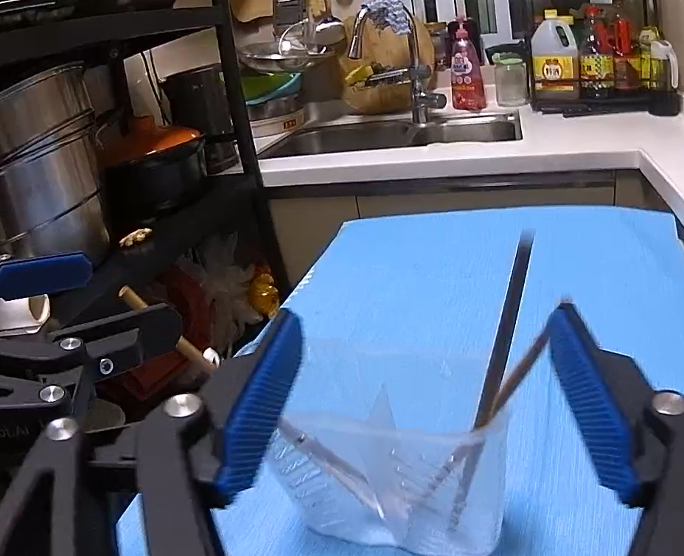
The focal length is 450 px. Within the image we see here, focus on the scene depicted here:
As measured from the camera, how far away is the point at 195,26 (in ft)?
2.36

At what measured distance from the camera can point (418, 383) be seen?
241 mm

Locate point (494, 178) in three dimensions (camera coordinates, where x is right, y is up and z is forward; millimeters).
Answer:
(295, 190, 826)

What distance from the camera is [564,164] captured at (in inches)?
30.01

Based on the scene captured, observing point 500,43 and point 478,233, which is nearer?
point 478,233

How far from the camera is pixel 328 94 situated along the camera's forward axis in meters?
1.40

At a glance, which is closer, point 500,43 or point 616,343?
point 616,343

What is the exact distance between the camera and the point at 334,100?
1404mm

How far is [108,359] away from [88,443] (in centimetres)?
5.6

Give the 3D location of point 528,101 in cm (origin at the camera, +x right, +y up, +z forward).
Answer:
(54.7, 51.7, 118.2)

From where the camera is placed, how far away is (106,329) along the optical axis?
0.14 m

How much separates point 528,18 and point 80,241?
1211 millimetres

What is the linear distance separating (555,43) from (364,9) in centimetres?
51.8

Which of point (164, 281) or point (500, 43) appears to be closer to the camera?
point (164, 281)

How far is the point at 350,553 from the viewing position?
0.28 metres

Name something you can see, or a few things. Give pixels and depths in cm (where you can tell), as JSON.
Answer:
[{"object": "blue mat", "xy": [424, 280], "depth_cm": 57.1}, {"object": "black rack", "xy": [79, 31], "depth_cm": 48.4}, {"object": "clear plastic utensil holder", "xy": [402, 480]}, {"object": "sink", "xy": [394, 133], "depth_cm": 120.7}]

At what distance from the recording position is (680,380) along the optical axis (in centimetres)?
31.8

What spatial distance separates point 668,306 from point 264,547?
459mm
